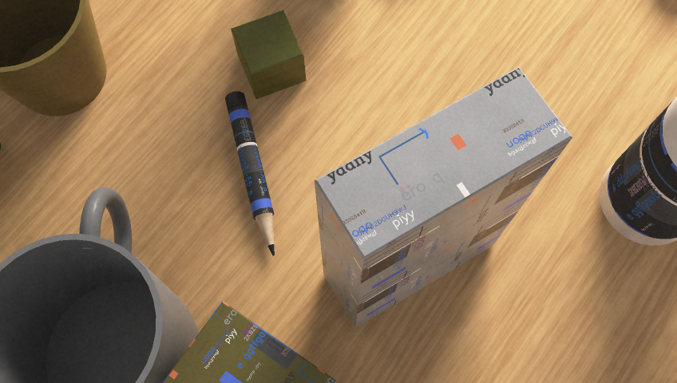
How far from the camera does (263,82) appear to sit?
0.468m

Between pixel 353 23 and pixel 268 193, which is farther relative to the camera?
pixel 353 23

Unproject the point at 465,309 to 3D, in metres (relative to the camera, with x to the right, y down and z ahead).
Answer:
(0.075, 0.069, 0.439)

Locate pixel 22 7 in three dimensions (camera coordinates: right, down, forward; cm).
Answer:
(-19.8, -11.6, 46.8)

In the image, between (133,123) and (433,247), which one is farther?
(133,123)

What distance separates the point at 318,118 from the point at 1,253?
0.212m

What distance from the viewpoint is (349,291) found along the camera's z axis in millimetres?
371

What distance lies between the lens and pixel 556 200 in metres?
0.461

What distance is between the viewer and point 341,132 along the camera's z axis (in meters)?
0.477

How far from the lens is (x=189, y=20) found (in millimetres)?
505

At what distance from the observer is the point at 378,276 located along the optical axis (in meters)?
0.327

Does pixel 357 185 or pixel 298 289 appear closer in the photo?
pixel 357 185

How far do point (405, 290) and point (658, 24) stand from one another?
0.262m

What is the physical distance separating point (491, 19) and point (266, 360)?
282mm

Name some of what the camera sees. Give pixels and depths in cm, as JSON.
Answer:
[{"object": "mug", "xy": [89, 308], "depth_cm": 43.6}, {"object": "box", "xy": [433, 194], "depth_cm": 28.6}]

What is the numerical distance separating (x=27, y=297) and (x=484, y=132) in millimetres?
250

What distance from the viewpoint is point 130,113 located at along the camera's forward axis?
48.2 centimetres

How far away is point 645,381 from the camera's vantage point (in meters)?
0.425
